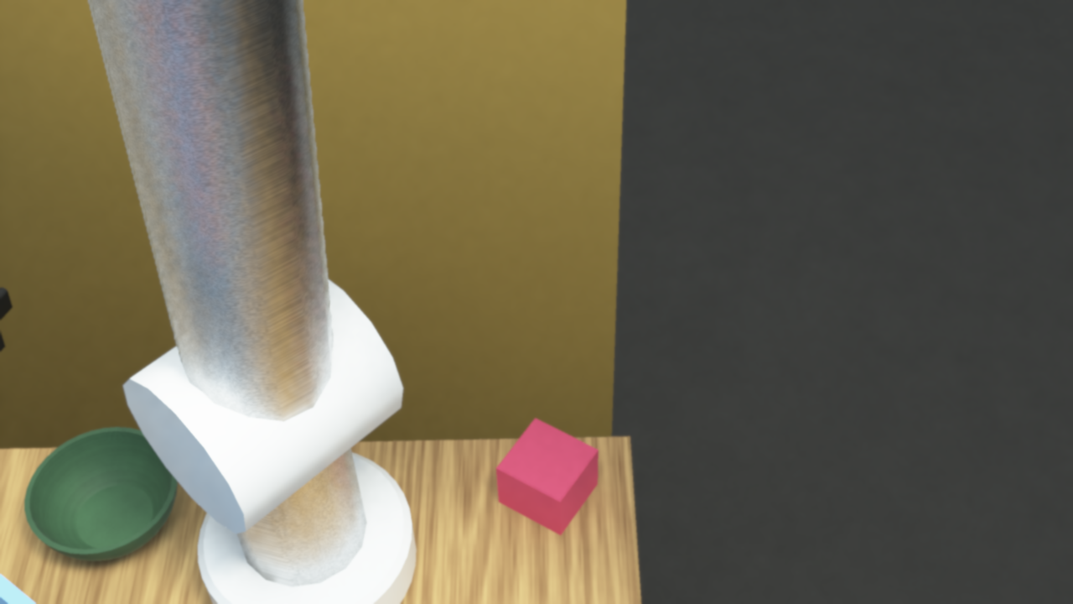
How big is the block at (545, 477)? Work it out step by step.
True size ≈ 5.4 cm
Endpoints: (525, 516), (568, 435)
Apparent size = √((568 − 525)² + (516 − 435)²) = 92 px
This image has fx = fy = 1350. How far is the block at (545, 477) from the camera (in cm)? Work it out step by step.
Depth = focal length × true size / apparent size = 1350 × 5.4 / 92 = 79.2 cm
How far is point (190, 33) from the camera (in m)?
0.42
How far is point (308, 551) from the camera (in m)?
0.70
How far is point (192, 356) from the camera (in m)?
0.58
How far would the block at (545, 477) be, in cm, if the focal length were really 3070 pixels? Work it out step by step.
Depth = focal length × true size / apparent size = 3070 × 5.4 / 92 = 180.2 cm
